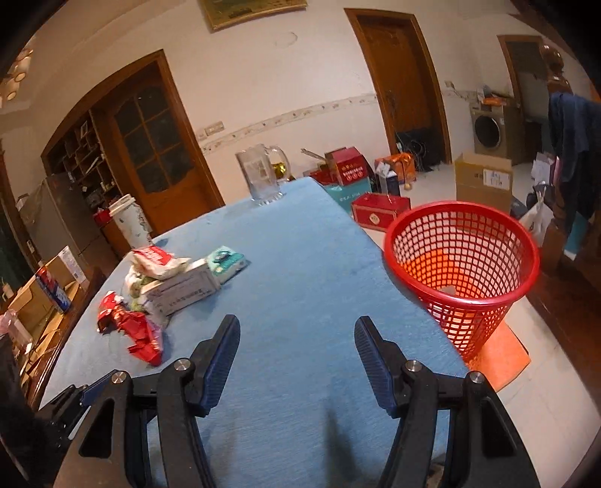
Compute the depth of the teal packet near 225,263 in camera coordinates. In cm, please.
Maybe 34.0 cm.
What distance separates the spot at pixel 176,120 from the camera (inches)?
Close to 74.3 in.
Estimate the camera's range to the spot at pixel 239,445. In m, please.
0.132 m or so.
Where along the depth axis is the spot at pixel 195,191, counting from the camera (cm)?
About 232.8 cm.
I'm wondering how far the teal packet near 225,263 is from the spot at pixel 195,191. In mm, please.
My estimate is 2362 mm.
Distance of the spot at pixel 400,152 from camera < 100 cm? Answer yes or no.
no
